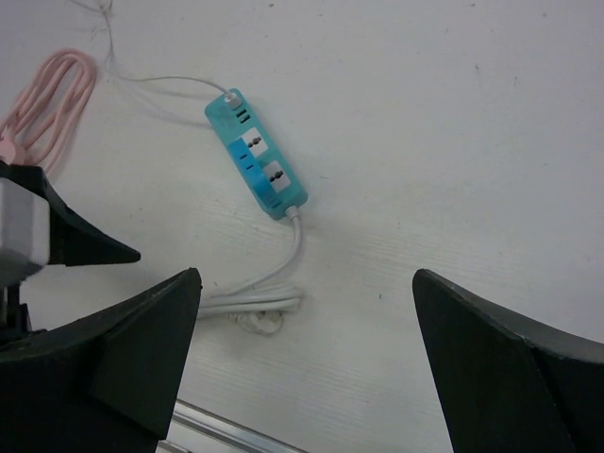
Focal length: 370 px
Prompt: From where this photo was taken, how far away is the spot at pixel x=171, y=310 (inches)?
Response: 4.7 in

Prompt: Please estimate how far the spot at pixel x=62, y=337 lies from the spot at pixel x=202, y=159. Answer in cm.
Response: 39.2 cm

